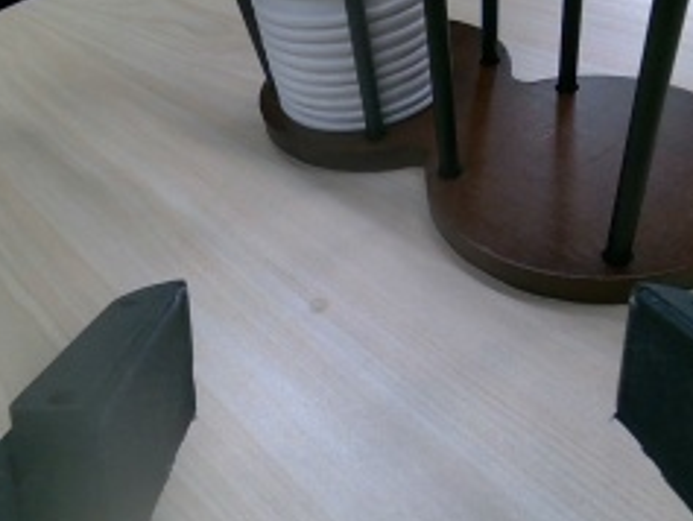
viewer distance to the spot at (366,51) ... 8.5 inches
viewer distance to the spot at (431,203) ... 8.3 inches
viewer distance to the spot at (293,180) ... 9.8 inches
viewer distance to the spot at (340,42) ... 8.6 inches
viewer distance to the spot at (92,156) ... 11.5 inches
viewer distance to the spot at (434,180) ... 8.6 inches
